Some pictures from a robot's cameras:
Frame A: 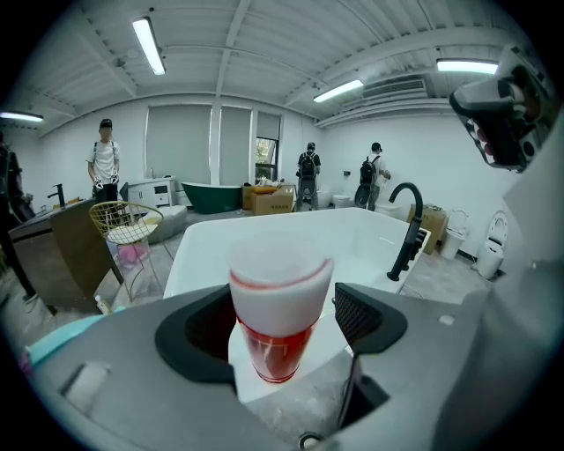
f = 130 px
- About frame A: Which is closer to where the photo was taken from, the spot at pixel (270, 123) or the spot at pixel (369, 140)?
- The spot at pixel (369, 140).
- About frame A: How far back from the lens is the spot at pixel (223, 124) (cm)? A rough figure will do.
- Around 248 cm.
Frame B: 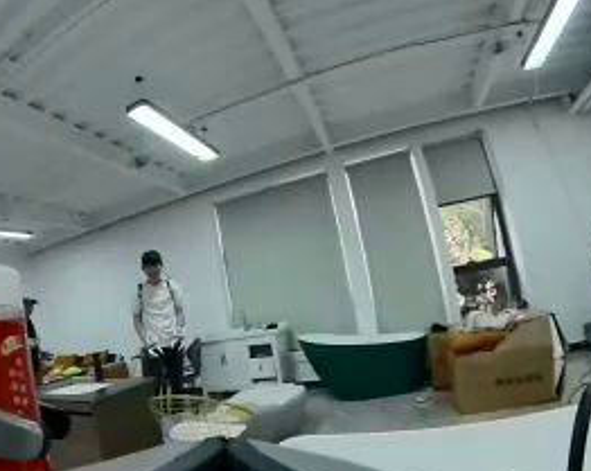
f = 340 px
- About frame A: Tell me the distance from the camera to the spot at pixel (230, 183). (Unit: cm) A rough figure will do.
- Around 308 cm.
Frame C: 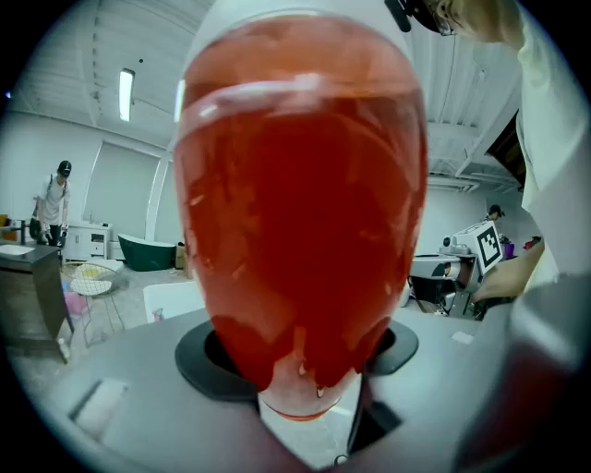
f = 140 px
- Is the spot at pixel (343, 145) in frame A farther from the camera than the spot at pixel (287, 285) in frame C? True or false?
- True.
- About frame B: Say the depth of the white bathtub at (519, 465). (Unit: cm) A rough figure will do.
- Around 82 cm.
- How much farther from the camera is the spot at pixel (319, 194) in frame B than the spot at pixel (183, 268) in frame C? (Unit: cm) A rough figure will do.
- 156 cm.
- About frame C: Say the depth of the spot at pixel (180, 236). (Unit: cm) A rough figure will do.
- Around 292 cm.
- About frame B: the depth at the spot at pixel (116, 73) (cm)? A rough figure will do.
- Around 210 cm.
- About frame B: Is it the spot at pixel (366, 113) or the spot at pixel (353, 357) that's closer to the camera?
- The spot at pixel (353, 357).
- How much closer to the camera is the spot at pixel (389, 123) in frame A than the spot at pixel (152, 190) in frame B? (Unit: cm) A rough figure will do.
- 220 cm.
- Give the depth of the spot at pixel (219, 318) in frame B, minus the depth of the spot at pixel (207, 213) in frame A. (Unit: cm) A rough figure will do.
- 158 cm.
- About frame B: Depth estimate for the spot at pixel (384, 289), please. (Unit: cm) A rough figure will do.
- Around 371 cm.
